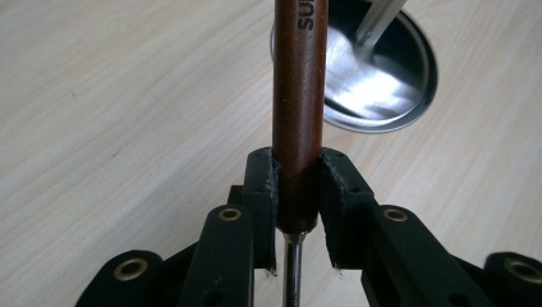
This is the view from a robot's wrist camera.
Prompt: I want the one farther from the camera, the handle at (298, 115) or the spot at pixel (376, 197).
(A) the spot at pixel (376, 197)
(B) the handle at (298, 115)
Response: A

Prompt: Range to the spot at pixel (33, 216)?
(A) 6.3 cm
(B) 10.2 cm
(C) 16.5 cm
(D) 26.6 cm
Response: C

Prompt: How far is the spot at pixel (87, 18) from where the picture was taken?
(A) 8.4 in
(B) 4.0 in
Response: A

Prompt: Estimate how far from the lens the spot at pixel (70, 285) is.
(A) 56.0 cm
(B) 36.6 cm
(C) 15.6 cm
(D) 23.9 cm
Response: C

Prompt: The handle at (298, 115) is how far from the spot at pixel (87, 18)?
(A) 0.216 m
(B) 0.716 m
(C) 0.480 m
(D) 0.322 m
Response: A

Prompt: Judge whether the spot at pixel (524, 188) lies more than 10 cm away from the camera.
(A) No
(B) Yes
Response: B

